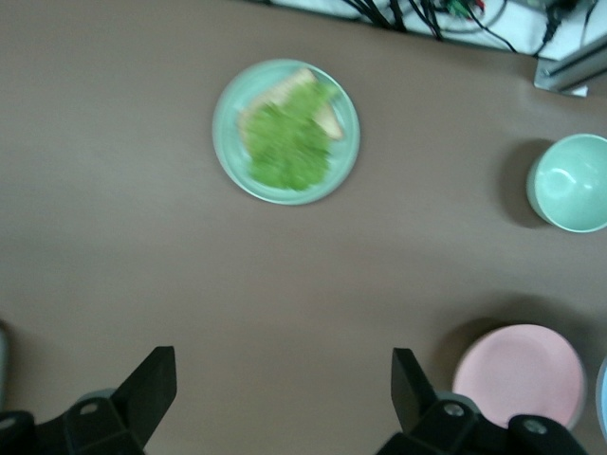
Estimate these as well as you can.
From the viewpoint of this photo, the light blue plate at (x=256, y=80) is 518 mm away.
To fit around the light blue plate at (x=256, y=80), the fingers should spread 206 mm.
The pink plate at (x=524, y=369) sits 541 mm from the camera.
